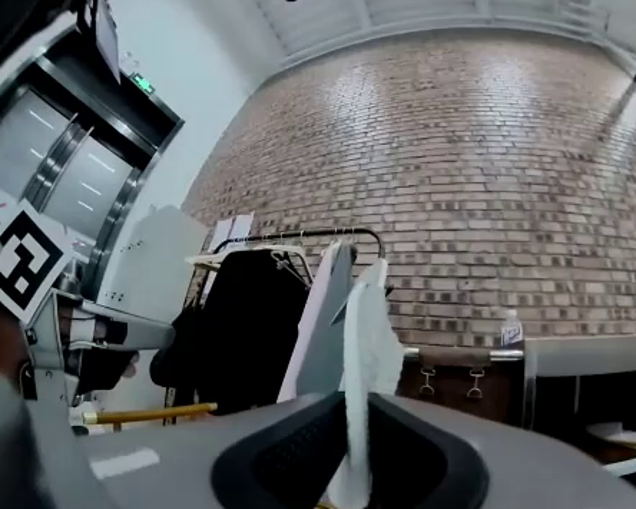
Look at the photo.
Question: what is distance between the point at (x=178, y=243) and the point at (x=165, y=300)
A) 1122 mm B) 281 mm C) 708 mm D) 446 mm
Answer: D) 446 mm

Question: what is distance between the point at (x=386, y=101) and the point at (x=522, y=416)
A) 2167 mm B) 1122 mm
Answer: A) 2167 mm

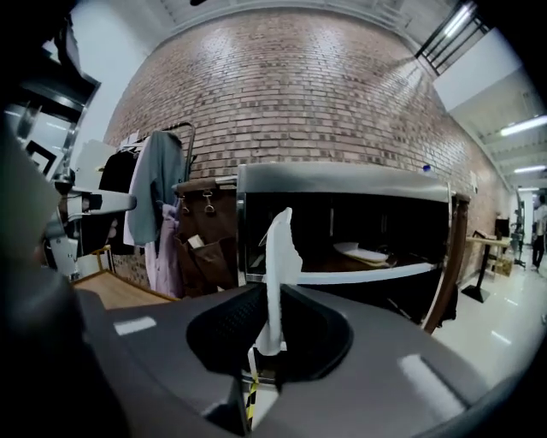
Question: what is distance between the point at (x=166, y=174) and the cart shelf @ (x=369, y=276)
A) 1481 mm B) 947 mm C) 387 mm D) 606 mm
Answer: B) 947 mm

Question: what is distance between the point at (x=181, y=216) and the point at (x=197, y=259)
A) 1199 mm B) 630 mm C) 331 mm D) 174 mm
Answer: D) 174 mm

